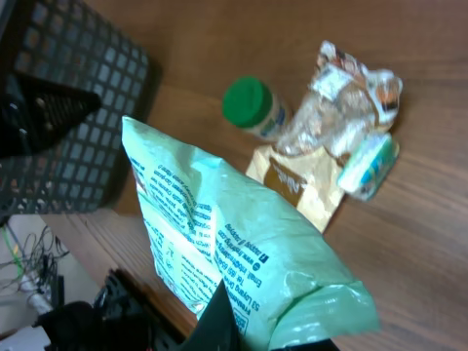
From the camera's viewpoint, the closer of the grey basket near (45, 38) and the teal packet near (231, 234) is the teal packet.
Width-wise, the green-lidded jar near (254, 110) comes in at 60 mm.
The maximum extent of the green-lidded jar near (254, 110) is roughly 89 mm.
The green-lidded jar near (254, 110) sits 390 mm from the camera.
